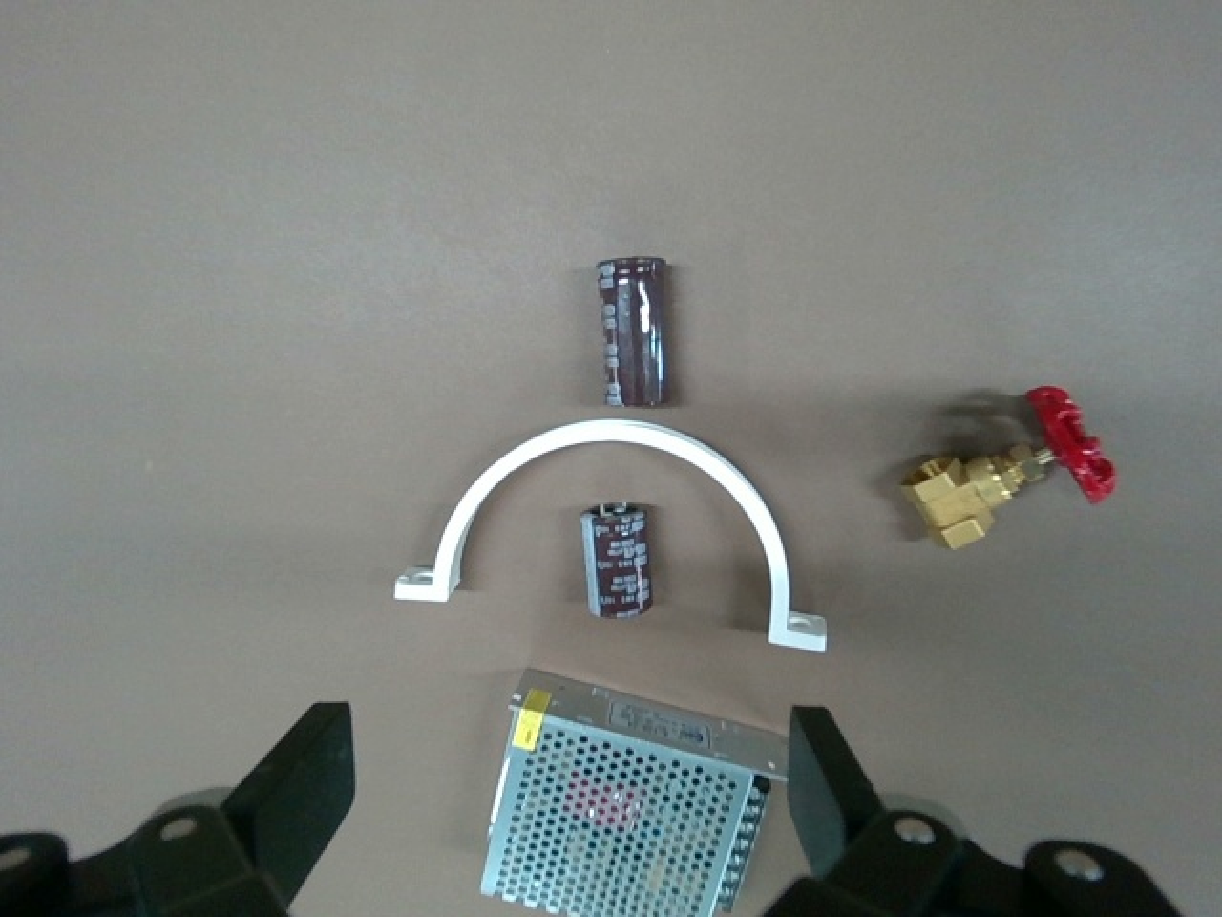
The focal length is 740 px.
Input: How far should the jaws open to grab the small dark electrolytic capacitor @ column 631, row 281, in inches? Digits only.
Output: 1.0
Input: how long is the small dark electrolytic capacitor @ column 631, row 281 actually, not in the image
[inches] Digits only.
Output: 2.4
